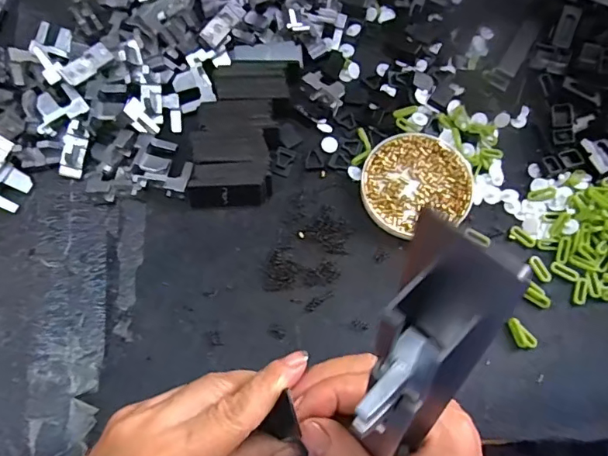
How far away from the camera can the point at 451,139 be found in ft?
1.174

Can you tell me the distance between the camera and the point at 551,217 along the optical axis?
346mm

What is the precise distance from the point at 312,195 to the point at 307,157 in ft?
0.097

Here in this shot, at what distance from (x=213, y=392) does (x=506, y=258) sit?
0.219 metres

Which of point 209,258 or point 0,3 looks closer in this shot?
point 209,258

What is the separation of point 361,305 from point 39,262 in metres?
0.213

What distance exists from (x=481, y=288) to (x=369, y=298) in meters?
0.076

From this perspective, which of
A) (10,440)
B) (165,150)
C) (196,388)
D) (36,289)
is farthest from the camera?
(165,150)

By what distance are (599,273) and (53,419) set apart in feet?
1.178

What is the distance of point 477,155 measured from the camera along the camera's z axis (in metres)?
0.358

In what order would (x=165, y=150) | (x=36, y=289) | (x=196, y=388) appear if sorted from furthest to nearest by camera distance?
(x=165, y=150) → (x=36, y=289) → (x=196, y=388)

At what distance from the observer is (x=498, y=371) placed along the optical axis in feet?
1.048

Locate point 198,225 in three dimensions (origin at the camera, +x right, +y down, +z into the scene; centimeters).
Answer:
(-7.2, -0.2, 34.0)

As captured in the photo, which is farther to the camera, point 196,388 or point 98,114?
point 98,114

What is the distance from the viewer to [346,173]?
35.7cm

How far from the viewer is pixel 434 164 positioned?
35.9cm

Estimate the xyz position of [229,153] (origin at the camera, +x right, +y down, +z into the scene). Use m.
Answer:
(-0.050, -0.050, 0.338)

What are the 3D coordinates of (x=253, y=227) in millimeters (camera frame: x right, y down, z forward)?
(-34, 0, 337)

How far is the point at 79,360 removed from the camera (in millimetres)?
309

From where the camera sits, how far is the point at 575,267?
33.9 cm

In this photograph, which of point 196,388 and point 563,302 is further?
point 563,302

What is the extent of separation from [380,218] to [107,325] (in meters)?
0.190

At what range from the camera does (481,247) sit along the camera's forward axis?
342 millimetres
